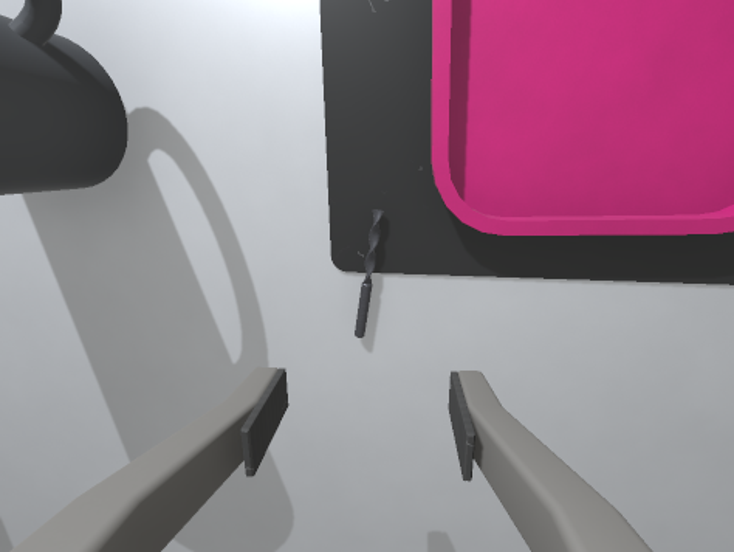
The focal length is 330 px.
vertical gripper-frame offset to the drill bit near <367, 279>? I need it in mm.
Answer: 16 millimetres up
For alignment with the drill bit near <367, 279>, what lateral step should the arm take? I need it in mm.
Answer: 7 millimetres left
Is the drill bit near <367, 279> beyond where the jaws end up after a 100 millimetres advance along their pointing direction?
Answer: No
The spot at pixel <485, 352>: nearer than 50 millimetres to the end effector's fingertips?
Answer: No
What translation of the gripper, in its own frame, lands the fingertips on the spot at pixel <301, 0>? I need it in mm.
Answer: 34 millimetres left, 147 millimetres up, 71 millimetres forward
